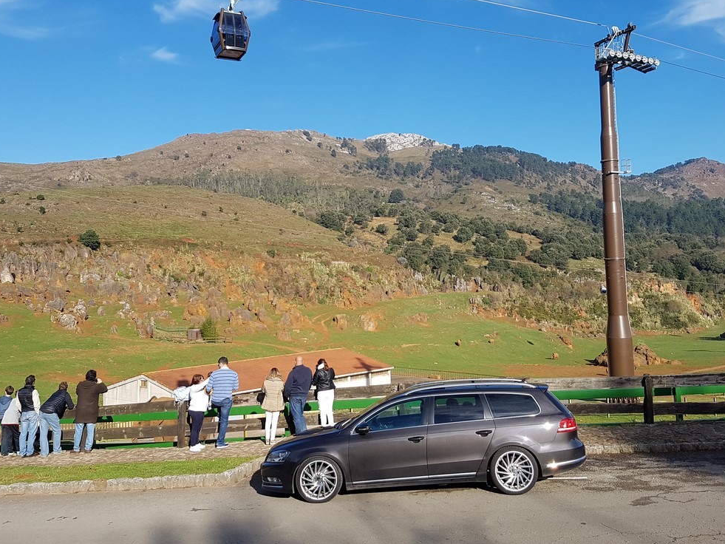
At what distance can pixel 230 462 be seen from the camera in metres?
12.1

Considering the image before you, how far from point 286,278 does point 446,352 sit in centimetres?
2124

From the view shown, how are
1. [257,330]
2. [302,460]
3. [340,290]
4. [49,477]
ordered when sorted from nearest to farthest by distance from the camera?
[302,460] → [49,477] → [257,330] → [340,290]

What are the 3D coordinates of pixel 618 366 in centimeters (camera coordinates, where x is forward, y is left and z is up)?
(2132, -824, -306)

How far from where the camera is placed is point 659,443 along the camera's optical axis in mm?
11954

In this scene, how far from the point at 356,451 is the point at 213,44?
10520 mm

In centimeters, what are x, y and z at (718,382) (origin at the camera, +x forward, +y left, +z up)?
(1641, -888, -276)

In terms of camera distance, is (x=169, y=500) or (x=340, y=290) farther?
(x=340, y=290)

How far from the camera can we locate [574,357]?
58.0 metres

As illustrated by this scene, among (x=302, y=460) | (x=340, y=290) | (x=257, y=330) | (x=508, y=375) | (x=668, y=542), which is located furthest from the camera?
(x=340, y=290)

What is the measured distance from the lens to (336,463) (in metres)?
9.73

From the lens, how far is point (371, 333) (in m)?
59.4

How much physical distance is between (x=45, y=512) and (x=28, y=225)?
68785mm

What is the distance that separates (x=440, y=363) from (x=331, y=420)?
125 ft

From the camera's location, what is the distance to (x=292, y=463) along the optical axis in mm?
9839

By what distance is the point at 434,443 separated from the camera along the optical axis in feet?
31.5

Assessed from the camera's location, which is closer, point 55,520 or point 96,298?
point 55,520

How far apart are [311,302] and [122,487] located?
180 feet

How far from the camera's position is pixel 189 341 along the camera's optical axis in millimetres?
50843

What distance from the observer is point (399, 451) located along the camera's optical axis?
9.64 metres

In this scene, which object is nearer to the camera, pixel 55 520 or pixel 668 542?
pixel 668 542

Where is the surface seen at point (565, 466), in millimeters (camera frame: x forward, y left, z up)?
(9523, -2890, -2755)

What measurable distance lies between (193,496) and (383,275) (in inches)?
2627
